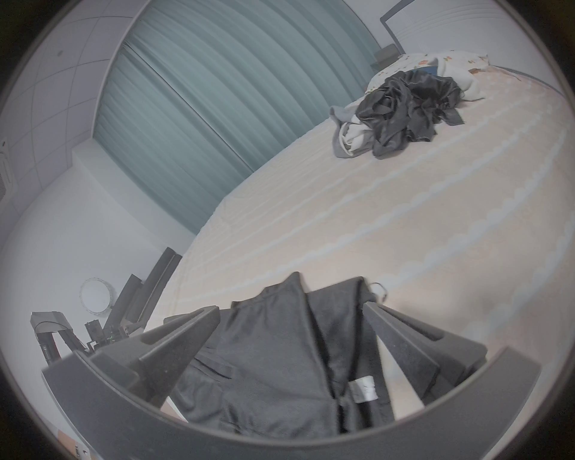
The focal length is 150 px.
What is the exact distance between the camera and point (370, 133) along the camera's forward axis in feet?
0.891

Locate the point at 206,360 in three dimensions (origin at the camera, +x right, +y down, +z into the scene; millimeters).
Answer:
(-142, 227, 201)

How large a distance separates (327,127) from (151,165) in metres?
2.157

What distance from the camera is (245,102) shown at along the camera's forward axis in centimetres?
113.8

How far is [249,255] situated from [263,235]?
59 mm

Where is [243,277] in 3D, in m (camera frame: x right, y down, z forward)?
(-0.092, 0.098, 0.307)

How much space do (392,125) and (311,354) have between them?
14.88 inches

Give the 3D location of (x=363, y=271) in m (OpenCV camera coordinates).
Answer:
(0.084, 0.046, 0.158)

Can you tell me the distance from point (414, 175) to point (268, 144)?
1.484 m

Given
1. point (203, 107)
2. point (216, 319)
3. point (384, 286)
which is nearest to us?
point (216, 319)

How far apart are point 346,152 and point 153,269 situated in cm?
246.1

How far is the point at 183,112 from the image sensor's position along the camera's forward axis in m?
1.168

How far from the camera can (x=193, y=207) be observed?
80.13 inches

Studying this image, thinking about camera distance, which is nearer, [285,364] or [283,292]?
[285,364]

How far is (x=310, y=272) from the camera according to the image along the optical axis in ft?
0.676

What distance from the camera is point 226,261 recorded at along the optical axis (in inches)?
16.23

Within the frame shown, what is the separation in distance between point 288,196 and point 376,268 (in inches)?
12.35

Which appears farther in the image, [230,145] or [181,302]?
[230,145]

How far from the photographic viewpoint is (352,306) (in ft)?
0.452

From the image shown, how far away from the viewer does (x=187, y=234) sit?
2.241 meters

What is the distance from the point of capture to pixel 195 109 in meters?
1.165

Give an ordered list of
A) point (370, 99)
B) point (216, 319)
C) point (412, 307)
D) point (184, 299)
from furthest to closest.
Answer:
point (184, 299)
point (370, 99)
point (412, 307)
point (216, 319)
